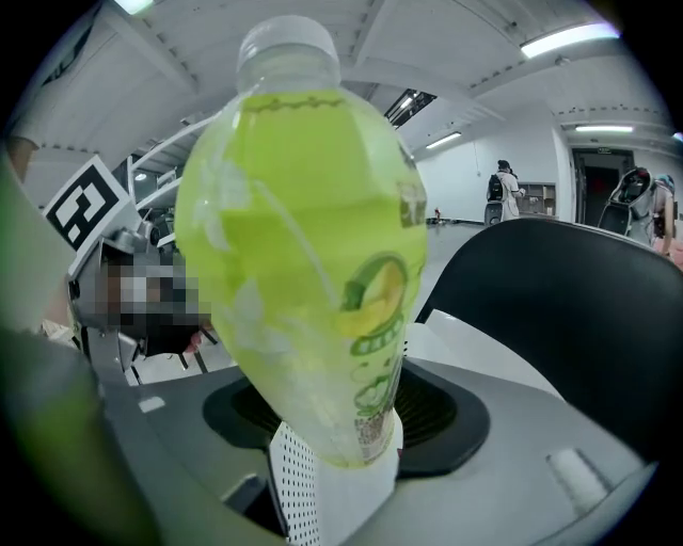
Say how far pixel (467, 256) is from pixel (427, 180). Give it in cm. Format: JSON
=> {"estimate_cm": 573.8}
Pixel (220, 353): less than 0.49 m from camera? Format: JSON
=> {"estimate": false}
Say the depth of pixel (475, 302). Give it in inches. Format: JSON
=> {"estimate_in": 8.2}
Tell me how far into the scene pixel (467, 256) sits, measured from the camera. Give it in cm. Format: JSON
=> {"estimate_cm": 23.2}
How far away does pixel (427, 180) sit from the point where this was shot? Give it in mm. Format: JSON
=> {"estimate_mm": 4361}
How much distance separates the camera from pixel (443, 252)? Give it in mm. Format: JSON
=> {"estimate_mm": 2318}
